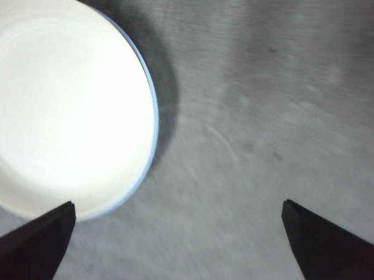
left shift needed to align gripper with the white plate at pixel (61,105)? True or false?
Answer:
True.
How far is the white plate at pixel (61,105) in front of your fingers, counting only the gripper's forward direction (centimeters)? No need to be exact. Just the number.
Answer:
16
